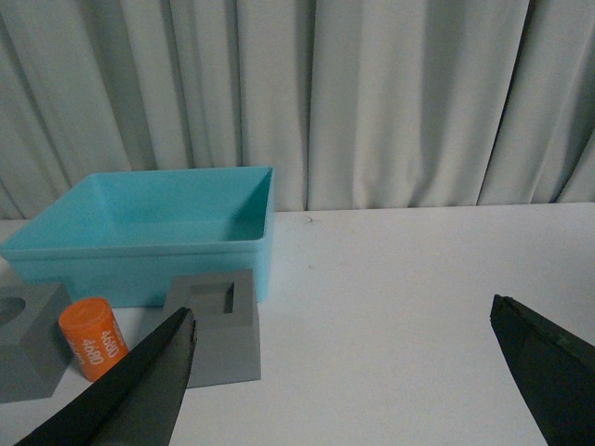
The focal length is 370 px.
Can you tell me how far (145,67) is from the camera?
0.55 meters

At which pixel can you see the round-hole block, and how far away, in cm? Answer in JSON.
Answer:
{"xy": [23, 338], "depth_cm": 34.3}

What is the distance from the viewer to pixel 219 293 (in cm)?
40.8

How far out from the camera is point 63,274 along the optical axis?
455 millimetres

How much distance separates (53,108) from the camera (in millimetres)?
581

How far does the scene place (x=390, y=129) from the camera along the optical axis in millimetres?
631

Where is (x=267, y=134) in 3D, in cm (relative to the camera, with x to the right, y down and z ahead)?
(-5.1, -15.5, 61.7)

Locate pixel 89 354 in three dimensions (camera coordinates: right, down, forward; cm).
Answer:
(-20.9, 12.7, 36.8)

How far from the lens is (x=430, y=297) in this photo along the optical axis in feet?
1.63

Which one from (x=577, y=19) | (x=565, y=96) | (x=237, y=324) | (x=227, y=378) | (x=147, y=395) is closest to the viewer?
(x=147, y=395)

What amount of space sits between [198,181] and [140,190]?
0.10 metres

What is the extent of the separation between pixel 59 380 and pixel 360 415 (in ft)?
1.05

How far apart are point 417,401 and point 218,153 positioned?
47.5 cm

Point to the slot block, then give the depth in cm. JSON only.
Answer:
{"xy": [218, 325], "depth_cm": 34.9}

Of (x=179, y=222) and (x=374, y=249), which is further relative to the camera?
(x=179, y=222)

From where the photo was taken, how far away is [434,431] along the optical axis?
1.111ft

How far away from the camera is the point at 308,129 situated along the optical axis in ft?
2.06

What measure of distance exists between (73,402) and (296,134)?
592mm

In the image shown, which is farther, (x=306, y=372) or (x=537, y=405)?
(x=306, y=372)
